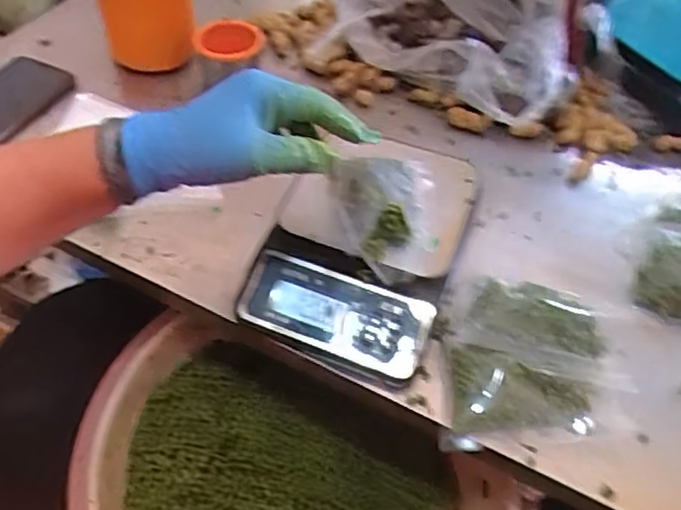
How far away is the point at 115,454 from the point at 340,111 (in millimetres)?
345

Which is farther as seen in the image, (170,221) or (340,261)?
(170,221)

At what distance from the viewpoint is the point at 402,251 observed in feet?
1.589

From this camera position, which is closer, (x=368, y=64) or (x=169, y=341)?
(x=169, y=341)

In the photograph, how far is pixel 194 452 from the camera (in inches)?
22.09

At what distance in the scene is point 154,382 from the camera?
0.587 meters

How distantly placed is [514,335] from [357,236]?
0.448 feet

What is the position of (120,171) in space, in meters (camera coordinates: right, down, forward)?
(-0.136, -0.052, 0.389)

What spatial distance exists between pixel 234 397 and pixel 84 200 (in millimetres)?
271

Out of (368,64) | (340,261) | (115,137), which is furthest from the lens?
(368,64)

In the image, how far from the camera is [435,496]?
2.044 ft

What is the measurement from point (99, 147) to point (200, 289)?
0.161 meters

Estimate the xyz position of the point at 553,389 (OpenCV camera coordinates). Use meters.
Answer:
(0.153, 0.097, 0.447)

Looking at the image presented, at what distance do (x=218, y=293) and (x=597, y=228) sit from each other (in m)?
0.351

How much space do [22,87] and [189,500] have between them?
466 mm

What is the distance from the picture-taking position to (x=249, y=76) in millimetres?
407

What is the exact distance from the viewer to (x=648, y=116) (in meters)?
0.686

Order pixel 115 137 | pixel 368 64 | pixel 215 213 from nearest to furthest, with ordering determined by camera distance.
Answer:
pixel 115 137, pixel 215 213, pixel 368 64

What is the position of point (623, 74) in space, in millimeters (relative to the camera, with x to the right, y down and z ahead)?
(322, -206, 700)

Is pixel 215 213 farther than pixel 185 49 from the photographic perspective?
No

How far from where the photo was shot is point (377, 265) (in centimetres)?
47.5

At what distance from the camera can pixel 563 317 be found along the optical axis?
0.468 m

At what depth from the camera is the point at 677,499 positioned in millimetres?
418
